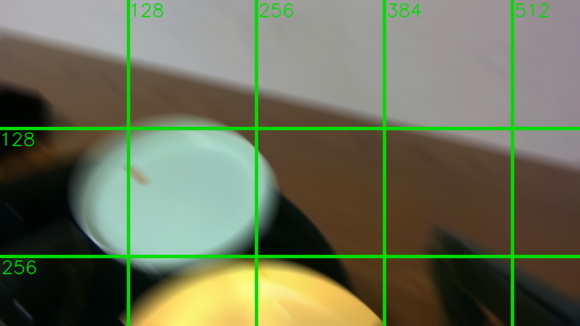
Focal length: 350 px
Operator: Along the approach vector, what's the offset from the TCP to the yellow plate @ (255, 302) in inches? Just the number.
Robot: 4.3
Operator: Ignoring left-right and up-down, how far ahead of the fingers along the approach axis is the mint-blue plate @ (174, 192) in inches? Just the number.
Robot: 8.8
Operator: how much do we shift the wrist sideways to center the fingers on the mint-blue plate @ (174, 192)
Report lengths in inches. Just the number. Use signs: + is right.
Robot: -3.1
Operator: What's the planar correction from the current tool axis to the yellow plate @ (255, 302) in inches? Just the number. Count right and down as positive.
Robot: [+0.1, +6.0]
